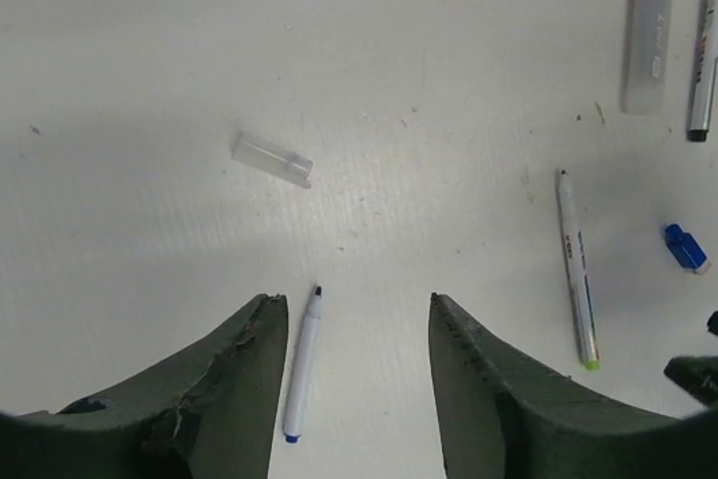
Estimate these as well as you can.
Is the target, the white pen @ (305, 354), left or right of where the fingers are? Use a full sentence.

Measured against the claw, the white pen @ (305, 354) lies left.

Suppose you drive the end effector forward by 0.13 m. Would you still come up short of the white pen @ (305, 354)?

nope

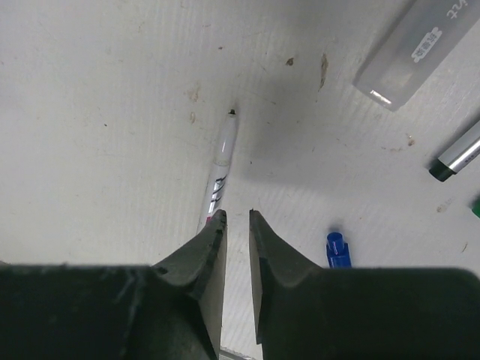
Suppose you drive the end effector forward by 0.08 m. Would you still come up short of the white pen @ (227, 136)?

nope

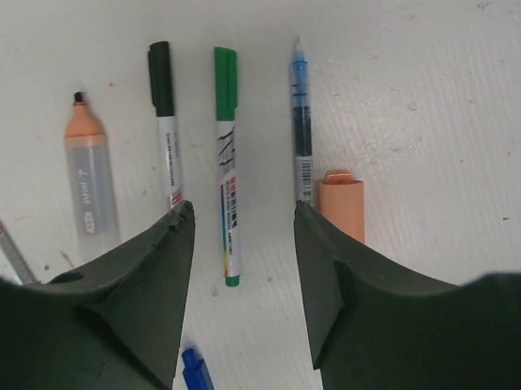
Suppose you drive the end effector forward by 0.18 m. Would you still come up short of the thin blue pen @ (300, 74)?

nope

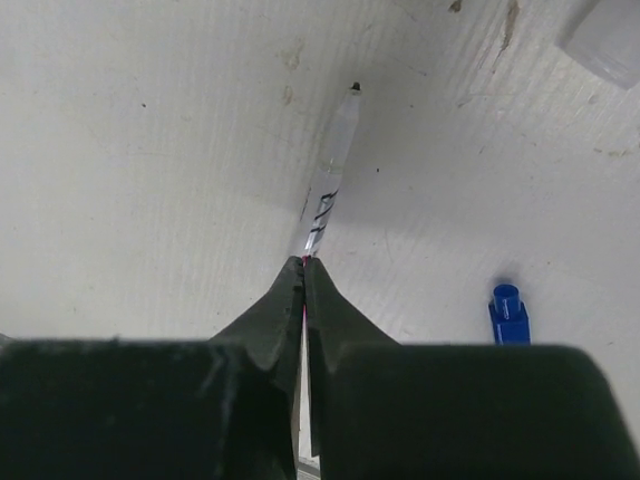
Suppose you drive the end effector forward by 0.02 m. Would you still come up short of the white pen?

yep

